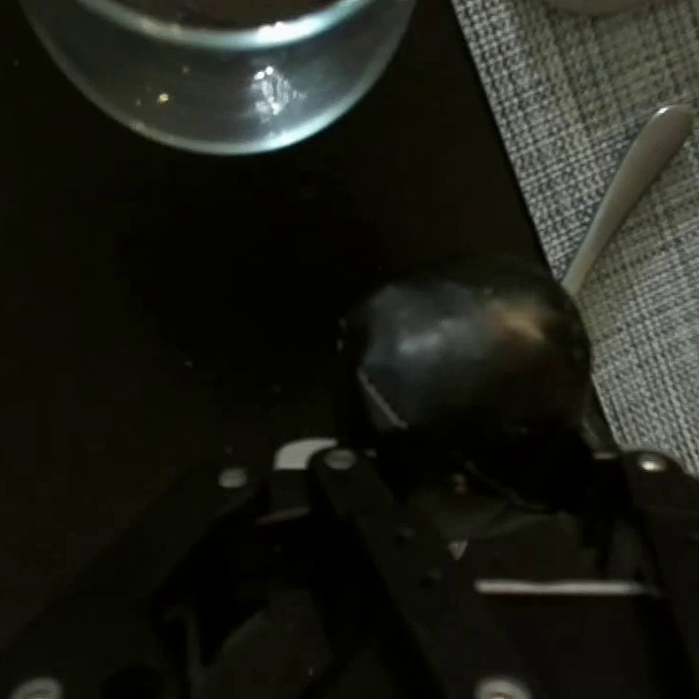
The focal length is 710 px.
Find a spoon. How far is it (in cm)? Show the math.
Position in the image: (667, 129)
Endpoints: (567, 271), (685, 104)
Size in the image = sqrt((685 - 567)^2 + (271 - 104)^2) = 204 px
Actual size: about 6.1 cm
Distance = focal length * actual size / size in the image = 710 * 6.1 / 204 = 21.2 cm
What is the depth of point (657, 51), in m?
0.22
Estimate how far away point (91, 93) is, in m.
0.17
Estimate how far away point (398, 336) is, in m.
0.14
